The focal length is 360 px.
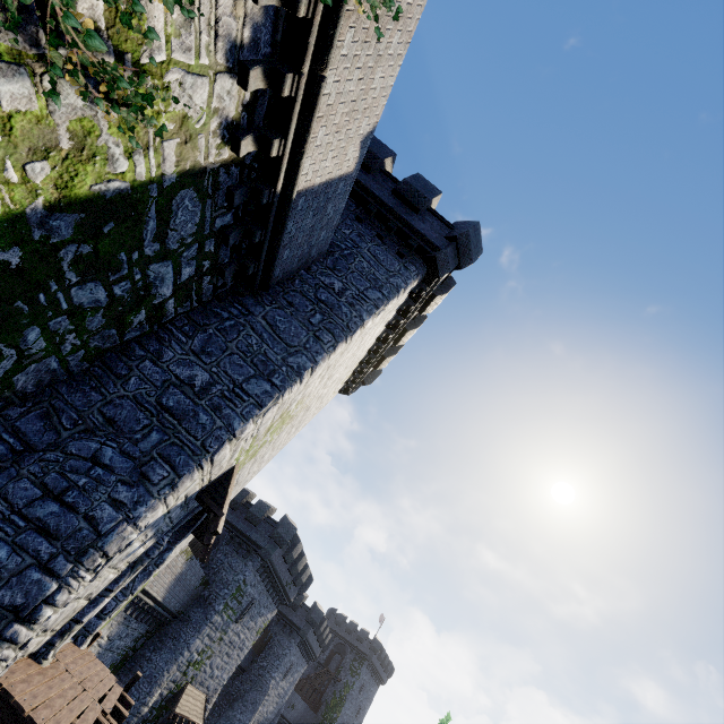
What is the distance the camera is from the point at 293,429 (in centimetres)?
1538

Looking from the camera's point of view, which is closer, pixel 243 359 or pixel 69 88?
pixel 69 88

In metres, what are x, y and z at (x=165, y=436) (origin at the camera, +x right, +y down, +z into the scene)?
(-3.78, 1.43, 6.98)

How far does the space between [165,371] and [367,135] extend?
6863mm

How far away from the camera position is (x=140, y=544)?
7551mm

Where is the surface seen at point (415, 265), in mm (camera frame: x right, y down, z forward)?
(1938, -3488, 13055)

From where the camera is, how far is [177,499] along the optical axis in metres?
7.23

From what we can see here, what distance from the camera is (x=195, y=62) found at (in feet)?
15.2

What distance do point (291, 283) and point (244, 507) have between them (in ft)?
86.8

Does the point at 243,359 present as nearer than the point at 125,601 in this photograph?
Yes

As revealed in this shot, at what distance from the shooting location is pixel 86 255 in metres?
5.35

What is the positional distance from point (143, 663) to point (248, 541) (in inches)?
353

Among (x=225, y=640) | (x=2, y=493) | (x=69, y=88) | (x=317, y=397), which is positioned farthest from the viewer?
(x=225, y=640)

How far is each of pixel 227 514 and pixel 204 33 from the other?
3233 centimetres

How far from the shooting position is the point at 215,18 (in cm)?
445

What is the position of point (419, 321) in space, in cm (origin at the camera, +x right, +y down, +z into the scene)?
(286, -201, 1811)

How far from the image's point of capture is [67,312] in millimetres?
5805

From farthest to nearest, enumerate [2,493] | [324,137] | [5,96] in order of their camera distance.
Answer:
[324,137] → [2,493] → [5,96]

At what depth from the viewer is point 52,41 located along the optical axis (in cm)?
327

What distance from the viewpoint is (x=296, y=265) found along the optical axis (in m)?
10.2

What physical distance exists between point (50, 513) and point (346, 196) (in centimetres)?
897

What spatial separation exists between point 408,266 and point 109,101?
387 inches

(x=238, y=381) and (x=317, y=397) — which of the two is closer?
(x=238, y=381)
